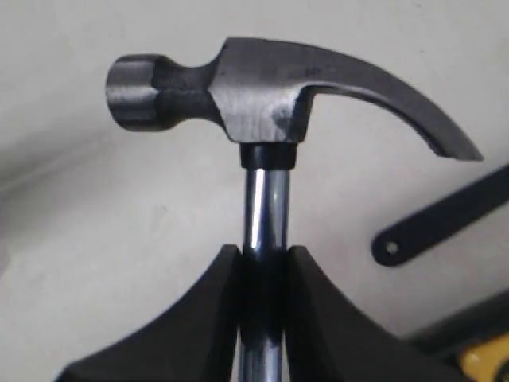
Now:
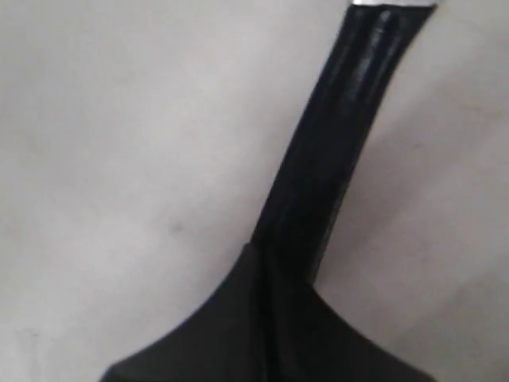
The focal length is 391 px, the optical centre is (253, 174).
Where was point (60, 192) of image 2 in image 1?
[201, 149]
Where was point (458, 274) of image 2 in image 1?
[363, 236]
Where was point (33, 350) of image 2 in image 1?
[154, 219]
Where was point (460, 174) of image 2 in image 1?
[375, 194]
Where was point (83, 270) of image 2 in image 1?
[197, 187]
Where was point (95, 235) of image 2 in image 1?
[209, 173]
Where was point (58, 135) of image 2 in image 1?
[210, 124]
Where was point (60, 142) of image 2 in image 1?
[210, 127]
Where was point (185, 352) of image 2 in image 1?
on the gripper
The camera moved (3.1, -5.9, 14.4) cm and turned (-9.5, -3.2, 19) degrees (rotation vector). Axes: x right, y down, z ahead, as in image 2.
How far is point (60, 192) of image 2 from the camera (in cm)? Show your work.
Same point in image 1: (201, 149)
Lens distortion: small
Corrected for the turn = (201, 149) rotated by (9.5, 3.2, -19) degrees = (206, 99)
Shift in x = 206 - 60 = 146 px
Pixels from centre = 206 - 253 = -47 px
Depth = (focal length * move right - pixels from centre * move ahead) / shift = (391 * 3.1 - (-47) * 14.4) / 146 = (1212.1 - (-676.8)) / 146 = 1888.9 / 146 = 12.9 cm
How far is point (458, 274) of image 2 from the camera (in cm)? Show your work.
Same point in image 1: (363, 236)
Lens distortion: small
Corrected for the turn = (363, 236) rotated by (9.5, 3.2, -19) degrees = (390, 129)
Shift in y = 129 - 274 = -145 px
Pixels from centre = 129 - 174 = -45 px
Depth = (focal length * move down - pixels from centre * move ahead) / shift = (391 * (-5.9) - (-45) * 14.4) / (-145) = (-2306.9 - (-648)) / (-145) = -1658.9 / (-145) = 11.4 cm
